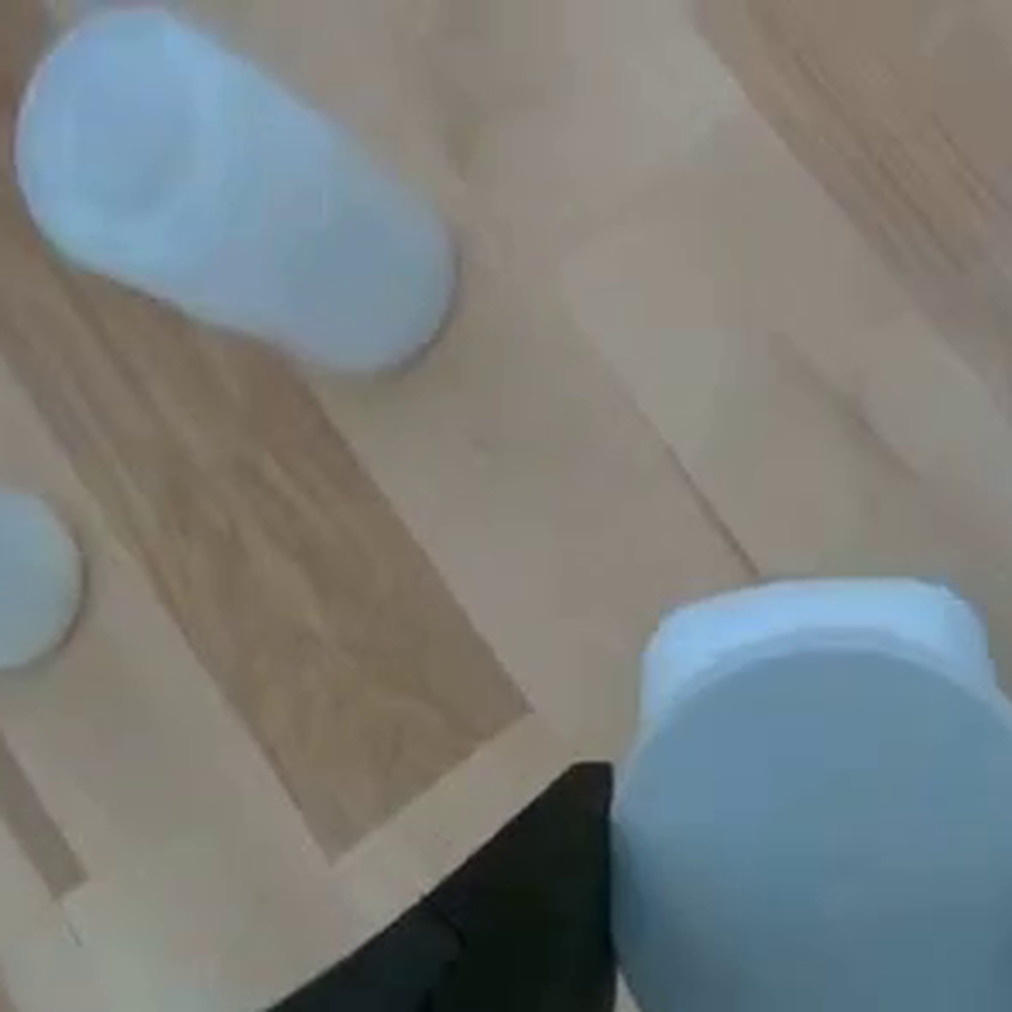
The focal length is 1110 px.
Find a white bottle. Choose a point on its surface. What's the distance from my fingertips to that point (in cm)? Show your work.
Where the fingertips would meet: pixel (784, 815), depth ≈ 10.9 cm
White bottle: pixel (204, 190), depth ≈ 13.2 cm
Ahead = object depth − fingertip depth = 13.2 − 10.9 = 2.3 cm
Right of the fingertips ≈ -6.7 cm
Down from the fingertips ≈ -7.1 cm
Distance = √(ahead² + right² + down²) = √(2.3² + (-6.7)² + (-7.1)²) = 10.0 cm
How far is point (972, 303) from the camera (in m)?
0.167
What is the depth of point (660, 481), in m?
0.179
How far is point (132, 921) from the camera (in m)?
0.204
